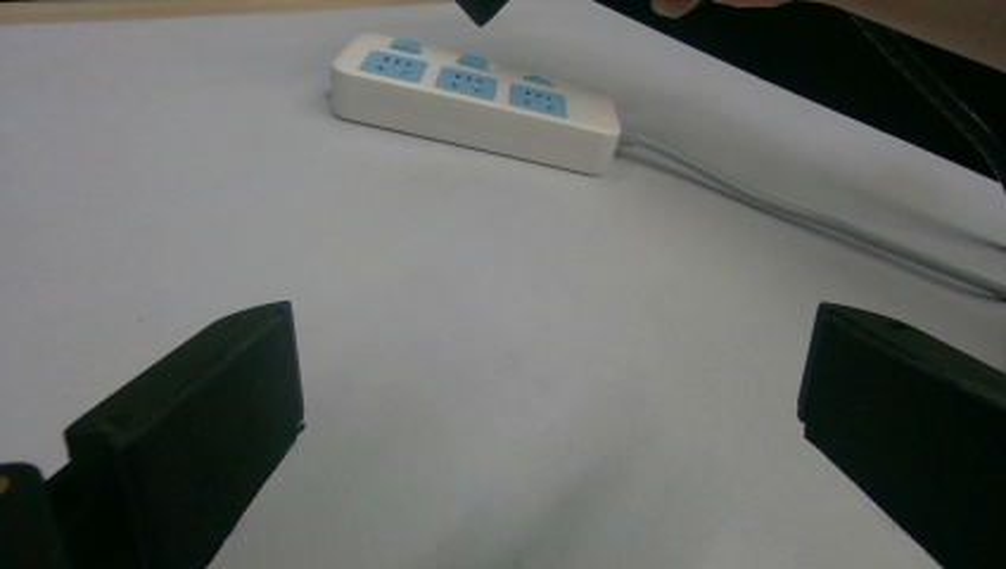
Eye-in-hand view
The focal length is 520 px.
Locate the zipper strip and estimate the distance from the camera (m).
not found

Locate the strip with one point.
(x=475, y=100)

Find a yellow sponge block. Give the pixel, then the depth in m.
no yellow sponge block in this image

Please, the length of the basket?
not found

